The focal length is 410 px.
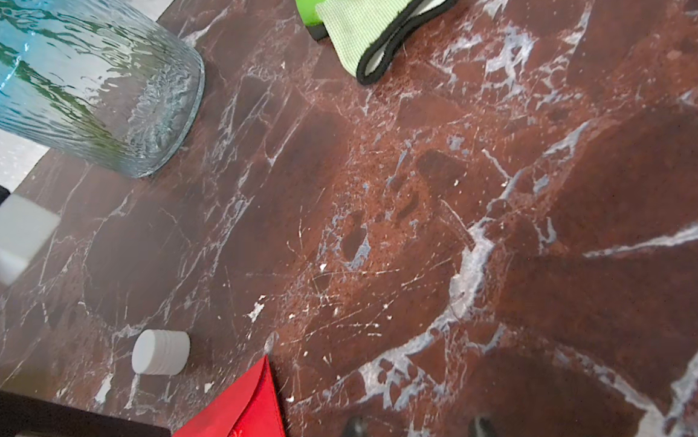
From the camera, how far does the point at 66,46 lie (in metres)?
0.31

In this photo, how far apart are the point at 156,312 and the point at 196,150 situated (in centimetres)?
11.9

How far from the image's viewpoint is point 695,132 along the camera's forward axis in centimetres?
12.7

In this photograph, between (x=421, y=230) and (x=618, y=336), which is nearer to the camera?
(x=618, y=336)

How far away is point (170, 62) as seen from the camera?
14.12 inches

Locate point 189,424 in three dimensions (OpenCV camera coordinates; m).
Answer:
(-0.087, 0.107, 0.252)

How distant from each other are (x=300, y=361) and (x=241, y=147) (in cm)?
15.8

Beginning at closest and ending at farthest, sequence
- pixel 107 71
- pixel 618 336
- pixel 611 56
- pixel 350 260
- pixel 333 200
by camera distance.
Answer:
1. pixel 618 336
2. pixel 611 56
3. pixel 350 260
4. pixel 333 200
5. pixel 107 71

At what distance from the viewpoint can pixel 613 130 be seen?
5.73 inches

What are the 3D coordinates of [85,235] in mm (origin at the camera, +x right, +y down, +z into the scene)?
(-246, 13, 438)

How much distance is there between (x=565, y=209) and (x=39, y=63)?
341mm

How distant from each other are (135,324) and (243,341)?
0.12 meters

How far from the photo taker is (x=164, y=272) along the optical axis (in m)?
0.33

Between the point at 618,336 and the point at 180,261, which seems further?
the point at 180,261

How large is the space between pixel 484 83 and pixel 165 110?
0.892ft

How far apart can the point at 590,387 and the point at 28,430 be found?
0.667ft

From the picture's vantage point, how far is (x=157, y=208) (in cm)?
36.4

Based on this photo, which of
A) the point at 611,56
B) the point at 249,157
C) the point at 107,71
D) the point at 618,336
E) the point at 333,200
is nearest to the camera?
the point at 618,336

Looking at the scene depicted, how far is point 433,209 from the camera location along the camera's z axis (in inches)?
7.50

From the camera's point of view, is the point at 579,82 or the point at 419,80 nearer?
the point at 579,82

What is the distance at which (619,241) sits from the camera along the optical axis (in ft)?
0.44

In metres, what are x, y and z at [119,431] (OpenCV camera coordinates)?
(-0.098, 0.086, 0.201)

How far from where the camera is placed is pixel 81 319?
387 millimetres
